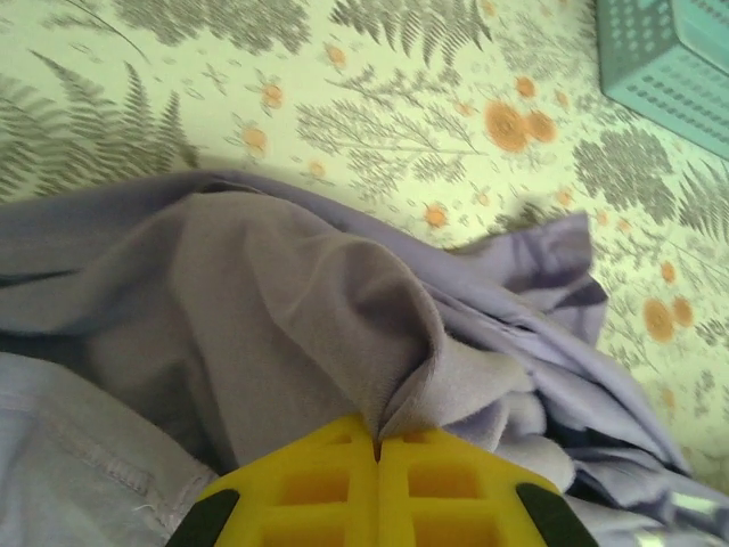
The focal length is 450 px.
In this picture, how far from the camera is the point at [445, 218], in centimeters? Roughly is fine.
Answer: Looks like 32 centimeters.
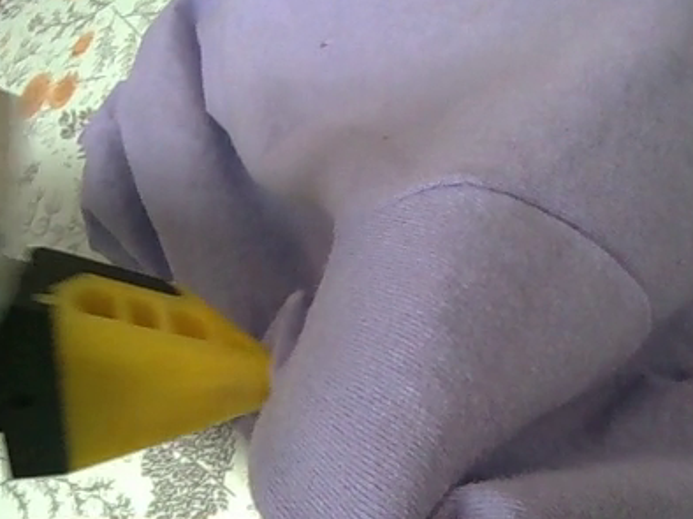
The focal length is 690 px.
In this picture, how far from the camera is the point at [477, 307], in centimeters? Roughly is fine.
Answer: Looks like 8 centimeters.
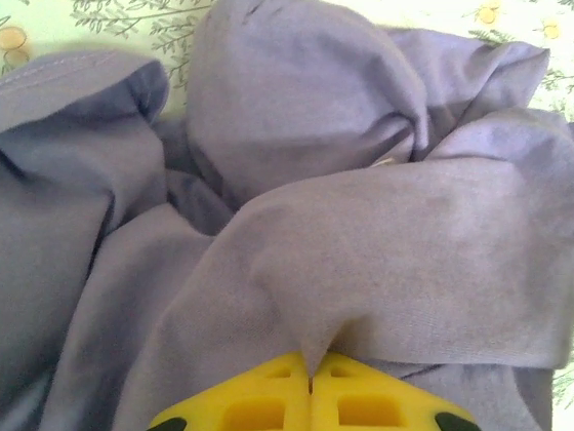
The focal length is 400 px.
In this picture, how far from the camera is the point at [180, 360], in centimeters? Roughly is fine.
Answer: Looks like 10 centimeters.
